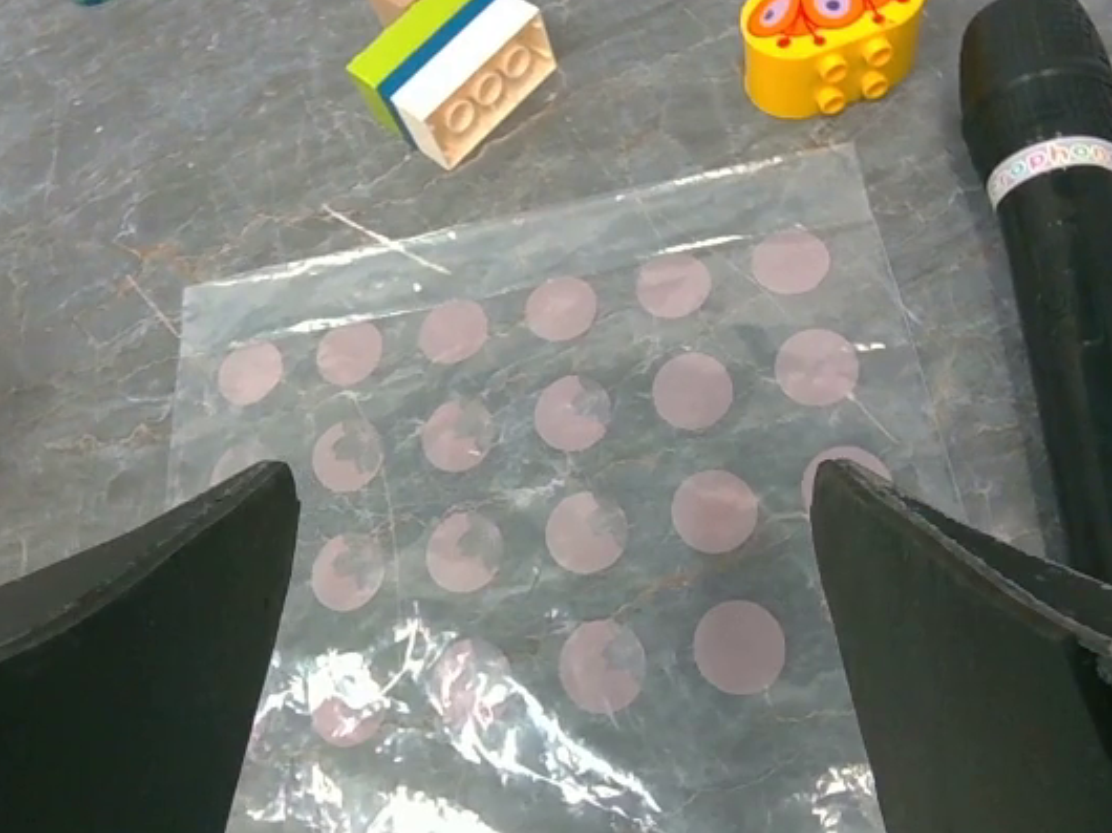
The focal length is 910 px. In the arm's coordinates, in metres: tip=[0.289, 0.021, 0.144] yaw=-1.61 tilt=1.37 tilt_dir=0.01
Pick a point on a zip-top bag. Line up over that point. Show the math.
Zip-top bag: pixel (517, 372)
Where the gripper would land: (662, 636)
Gap right in the picture ≈ -0.046 m
Gap up in the picture ≈ 0.091 m
Picture right, in the arm's axes = (cos(yaw), sin(yaw)) = (cos(-1.61), sin(-1.61)) = (-0.039, -0.999)
Picture up, in the arm's axes = (-sin(yaw), cos(yaw)) = (0.999, -0.039)
Move = gap right × picture right + gap up × picture up = -0.046 × (-0.039, -0.999) + 0.091 × (0.999, -0.039) = (0.093, 0.042) m
New position = tip + move = (0.289, 0.021) + (0.093, 0.042) = (0.382, 0.063) m
Distance to move = √(0.093² + 0.042²) = 0.102 m
Lined up already (within 0.02 m)? 0.102 ≥ 0.02, so no
